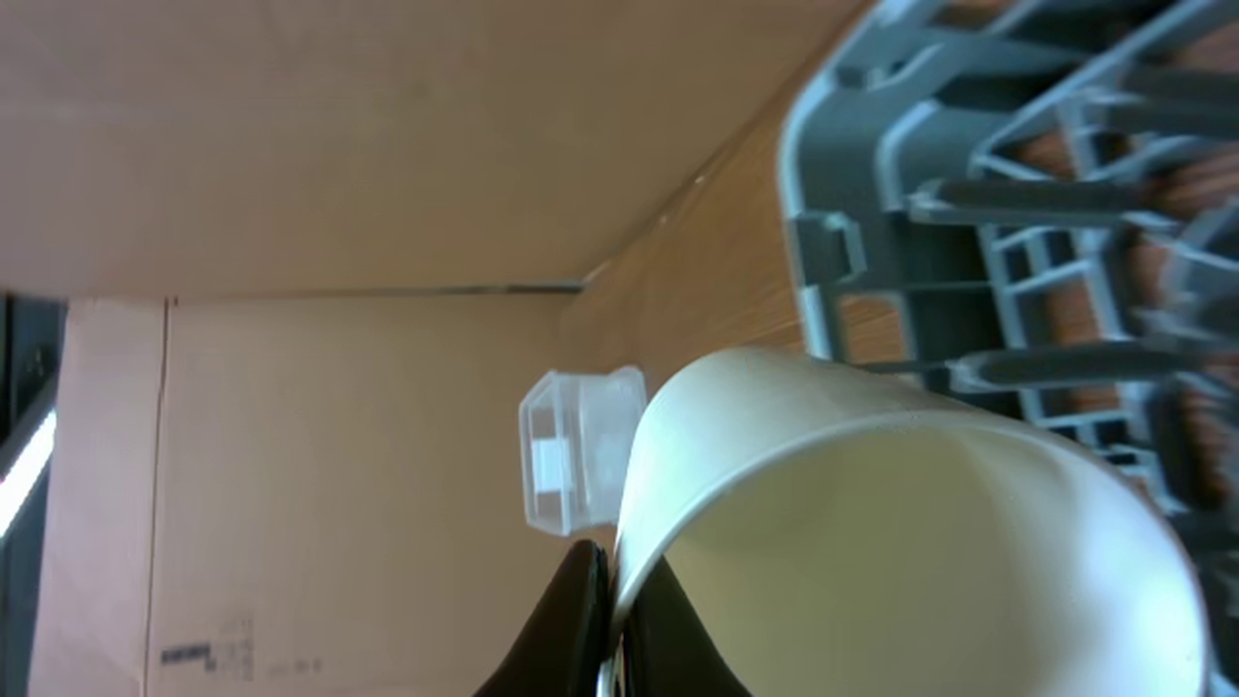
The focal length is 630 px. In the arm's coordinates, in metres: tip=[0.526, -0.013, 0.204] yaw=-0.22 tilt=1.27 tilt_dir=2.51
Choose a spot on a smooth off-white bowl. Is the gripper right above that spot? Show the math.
Smooth off-white bowl: at (914, 550)
Spot straight below the gripper: (983, 528)
Gap right in the image ~ -0.013 m
Gap up in the image ~ -0.009 m
Image right, in the arm's axes = (cos(yaw), sin(yaw)) = (cos(-0.22), sin(-0.22)) = (0.976, -0.218)
Image up, in the arm's axes = (-sin(yaw), cos(yaw)) = (0.218, 0.976)
Move = gap right * image right + gap up * image up = -0.013 * (0.976, -0.218) + (-0.009) * (0.218, 0.976) = (-0.015, -0.006) m
Target = tip + move = (0.526, -0.013) + (-0.015, -0.006) = (0.511, -0.019) m
Length of the move = sqrt((-0.015)**2 + (-0.006)**2) = 0.016 m
Lined up (within 0.02 m)? 0.016 < 0.02, so yes
